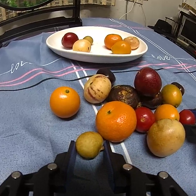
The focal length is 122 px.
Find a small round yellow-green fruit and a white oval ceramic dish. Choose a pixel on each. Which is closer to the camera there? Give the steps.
Small round yellow-green fruit: at (89, 145), depth ~ 11.2 cm
White oval ceramic dish: at (96, 55), depth ~ 18.7 cm
Depths: 11.2 < 18.7
Closer to the camera: small round yellow-green fruit
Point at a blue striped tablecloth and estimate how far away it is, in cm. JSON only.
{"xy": [0, 130], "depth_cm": 12.7}
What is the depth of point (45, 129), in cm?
13.9
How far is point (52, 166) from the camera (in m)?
0.076
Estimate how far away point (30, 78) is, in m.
0.195
